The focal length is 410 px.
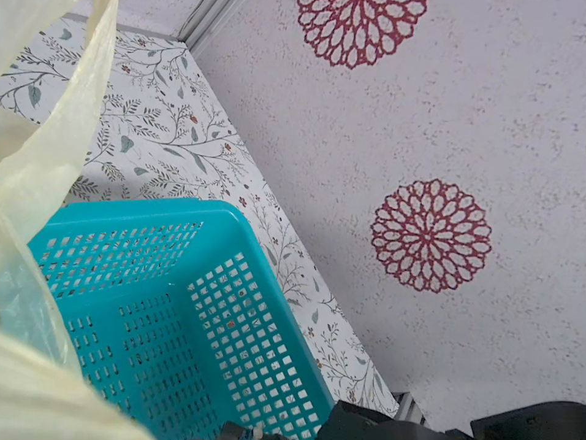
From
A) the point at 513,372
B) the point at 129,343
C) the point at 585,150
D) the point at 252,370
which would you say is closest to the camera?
the point at 129,343

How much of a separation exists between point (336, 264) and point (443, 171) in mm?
230

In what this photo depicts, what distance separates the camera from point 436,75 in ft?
2.161

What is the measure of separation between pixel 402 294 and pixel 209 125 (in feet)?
1.374

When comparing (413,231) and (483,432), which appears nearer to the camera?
(483,432)

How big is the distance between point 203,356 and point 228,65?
1.853ft

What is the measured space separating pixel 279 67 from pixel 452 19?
0.277 meters

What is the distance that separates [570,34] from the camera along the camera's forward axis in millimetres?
590

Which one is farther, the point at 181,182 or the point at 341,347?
the point at 341,347

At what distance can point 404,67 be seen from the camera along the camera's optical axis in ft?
2.212

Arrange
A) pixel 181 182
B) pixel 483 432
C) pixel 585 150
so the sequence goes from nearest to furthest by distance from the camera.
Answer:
1. pixel 483 432
2. pixel 181 182
3. pixel 585 150

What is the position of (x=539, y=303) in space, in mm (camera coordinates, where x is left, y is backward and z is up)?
(-338, -651, -111)

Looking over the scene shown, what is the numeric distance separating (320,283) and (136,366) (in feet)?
1.233

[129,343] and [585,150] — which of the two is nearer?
[129,343]

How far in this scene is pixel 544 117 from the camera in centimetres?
61.4

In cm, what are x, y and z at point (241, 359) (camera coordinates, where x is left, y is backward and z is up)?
(5.7, -42.3, -13.7)

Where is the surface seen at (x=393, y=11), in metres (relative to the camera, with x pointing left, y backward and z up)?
(-0.146, -0.666, 0.297)

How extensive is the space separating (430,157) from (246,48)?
0.379 m

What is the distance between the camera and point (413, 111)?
68.0 cm

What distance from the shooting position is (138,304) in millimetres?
388

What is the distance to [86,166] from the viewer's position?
419mm

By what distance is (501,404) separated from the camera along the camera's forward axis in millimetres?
696

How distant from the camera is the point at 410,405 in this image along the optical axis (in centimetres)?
72.7
